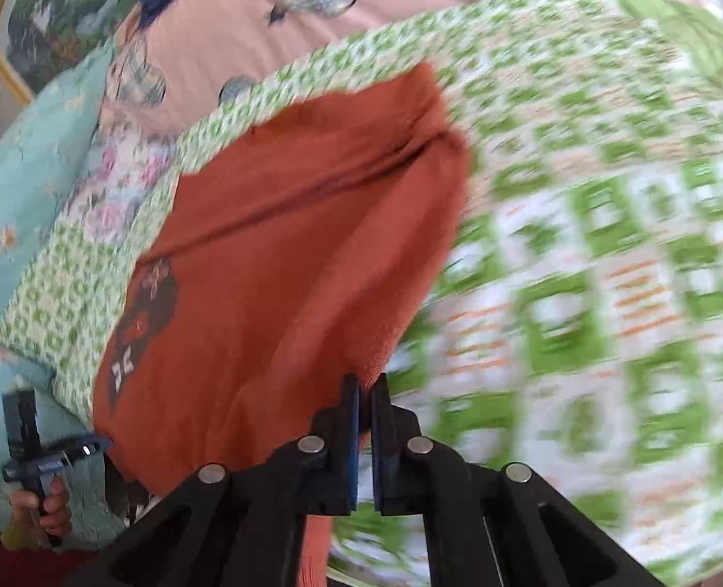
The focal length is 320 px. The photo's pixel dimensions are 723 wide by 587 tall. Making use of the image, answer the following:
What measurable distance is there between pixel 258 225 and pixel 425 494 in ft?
0.89

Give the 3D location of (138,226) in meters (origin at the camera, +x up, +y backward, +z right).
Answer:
(0.157, -0.594, -0.517)

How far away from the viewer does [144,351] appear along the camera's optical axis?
265 millimetres

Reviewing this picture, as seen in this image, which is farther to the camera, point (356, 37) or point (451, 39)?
point (356, 37)

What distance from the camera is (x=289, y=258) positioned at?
233 mm

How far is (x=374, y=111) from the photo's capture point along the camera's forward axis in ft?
1.02

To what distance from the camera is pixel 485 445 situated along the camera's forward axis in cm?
10.2

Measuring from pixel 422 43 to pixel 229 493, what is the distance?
54.4 centimetres

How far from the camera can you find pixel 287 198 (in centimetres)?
27.8

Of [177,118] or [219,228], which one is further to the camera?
[177,118]

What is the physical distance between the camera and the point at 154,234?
48.9cm

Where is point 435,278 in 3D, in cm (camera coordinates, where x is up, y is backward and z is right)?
(0.7, -15.2, 3.6)

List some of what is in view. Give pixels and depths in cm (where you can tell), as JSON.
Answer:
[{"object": "pale blue quilt", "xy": [12, 208]}, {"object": "sweater", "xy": [271, 270], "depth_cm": 23.4}, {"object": "patterned cloth", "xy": [597, 270], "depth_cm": 11.1}]

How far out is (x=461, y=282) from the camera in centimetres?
14.5

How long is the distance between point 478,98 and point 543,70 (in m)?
0.09

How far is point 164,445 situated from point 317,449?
19.0cm

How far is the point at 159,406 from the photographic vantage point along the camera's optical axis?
0.21 m

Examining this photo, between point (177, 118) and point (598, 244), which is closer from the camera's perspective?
point (598, 244)
